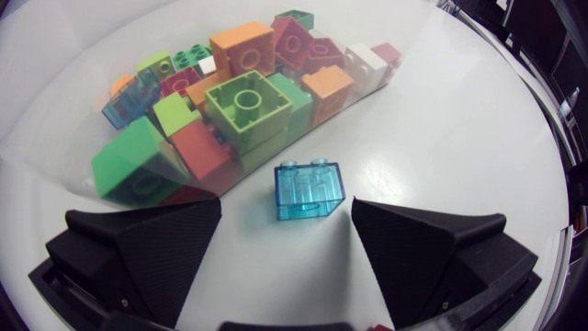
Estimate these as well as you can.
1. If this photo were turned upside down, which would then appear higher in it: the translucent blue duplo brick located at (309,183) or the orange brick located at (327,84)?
the translucent blue duplo brick
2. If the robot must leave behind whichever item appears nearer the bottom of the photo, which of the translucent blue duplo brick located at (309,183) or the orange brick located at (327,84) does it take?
the orange brick
